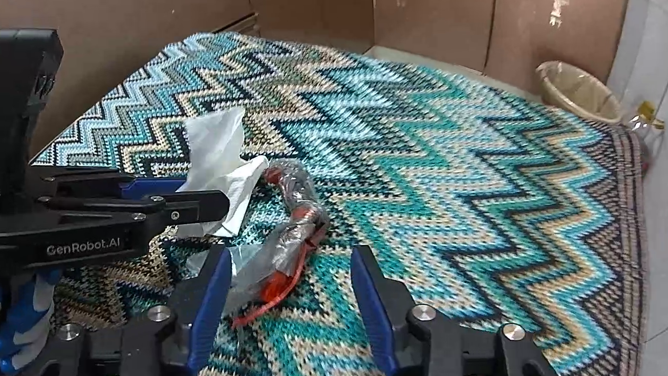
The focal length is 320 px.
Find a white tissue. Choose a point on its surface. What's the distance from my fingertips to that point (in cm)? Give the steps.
Where the fingertips would meet: pixel (293, 259), depth ≈ 12.9 cm
White tissue: pixel (214, 134), depth ≈ 18.2 cm
Forward = object depth − fingertip depth = 18.2 − 12.9 = 5.3 cm
Right of the fingertips ≈ -4.6 cm
Down from the fingertips ≈ -5.9 cm
Straight-line distance = √(forward² + right² + down²) = √(5.3² + (-4.6)² + (-5.9)²) = 9.2 cm
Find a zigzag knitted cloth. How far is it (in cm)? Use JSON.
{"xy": [499, 204], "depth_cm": 16.8}
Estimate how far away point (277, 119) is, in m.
0.26
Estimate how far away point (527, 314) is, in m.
0.12
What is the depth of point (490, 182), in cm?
18.0
